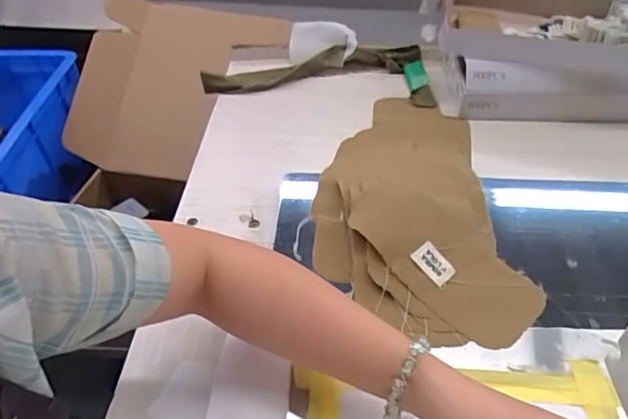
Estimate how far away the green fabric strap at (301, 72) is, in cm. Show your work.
Edges: (200, 75), (430, 88)
Actual size ~ 34.4 cm
Apparent size = sqrt((430 - 200)**2 + (88 - 75)**2) = 230 px
Focal length ~ 510 px
Distance from the camera = focal length * actual size / apparent size = 510 * 34.4 / 230 = 76.3 cm
